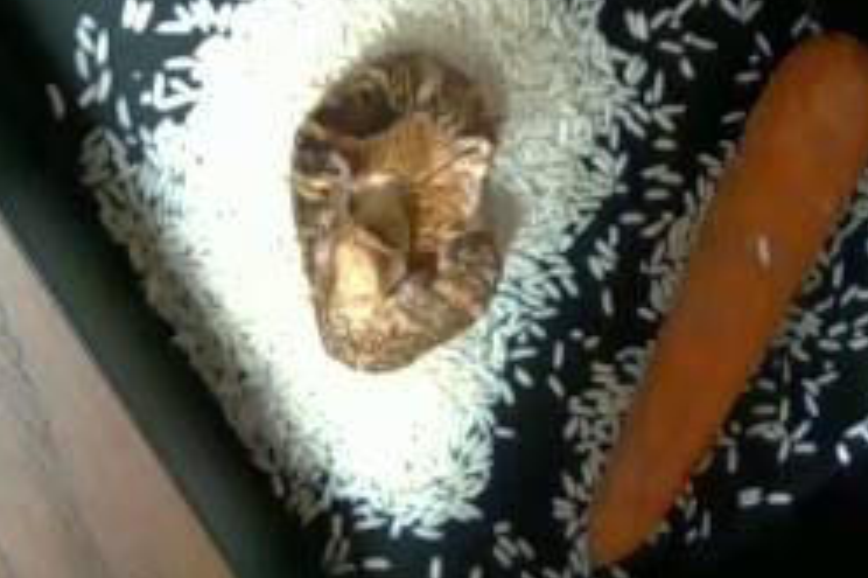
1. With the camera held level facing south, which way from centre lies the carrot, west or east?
west
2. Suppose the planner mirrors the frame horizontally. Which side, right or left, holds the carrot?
left
